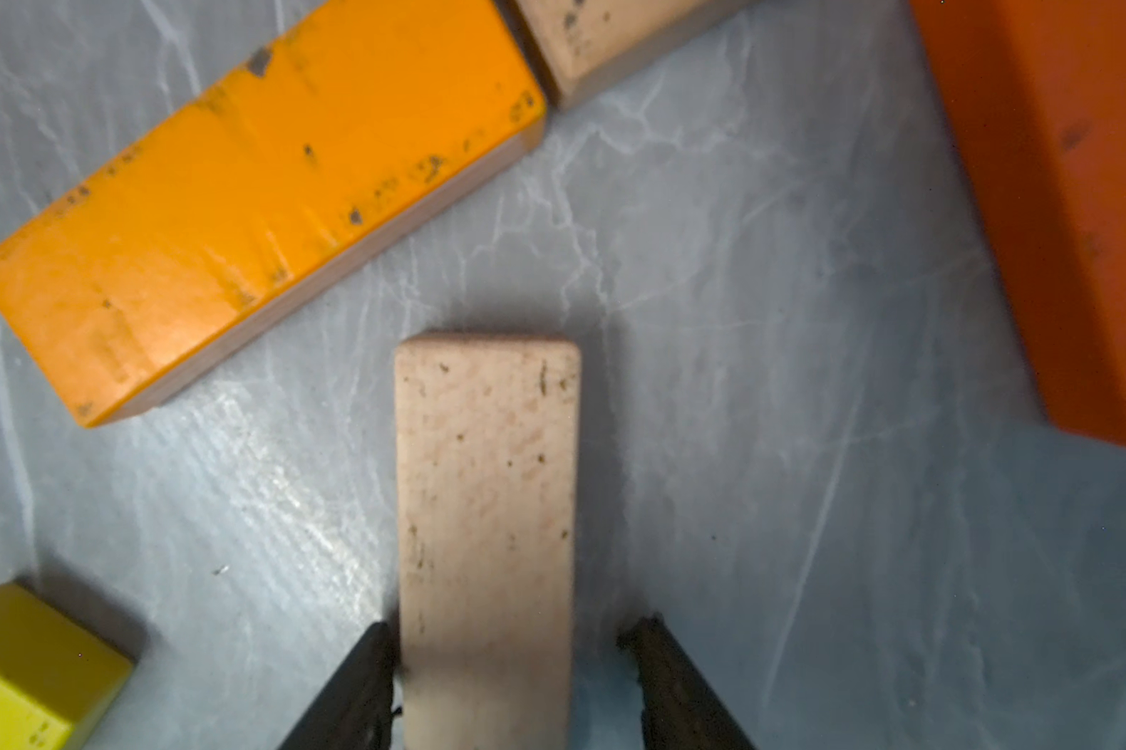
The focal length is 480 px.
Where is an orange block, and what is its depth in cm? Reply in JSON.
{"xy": [1072, 49], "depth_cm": 6.8}
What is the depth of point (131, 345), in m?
0.075
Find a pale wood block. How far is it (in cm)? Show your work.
Pixel: (488, 393)
Opposite edges: (400, 574), (572, 574)
Apparent size = 572 − 400 = 172 px
Physical size ≈ 2.9 cm
Distance from the camera = focal length × physical size ÷ apparent size = 480 × 2.9 ÷ 172 = 8.1 cm
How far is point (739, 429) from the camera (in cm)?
9.1
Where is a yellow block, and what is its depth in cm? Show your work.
Pixel: (388, 105)
Opposite edges: (30, 352), (502, 22)
Apparent size = √((502 − 30)² + (352 − 22)²) = 576 px
Physical size ≈ 8.6 cm
Distance from the camera = focal length × physical size ÷ apparent size = 480 × 8.6 ÷ 576 = 7.2 cm
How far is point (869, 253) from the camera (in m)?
0.086
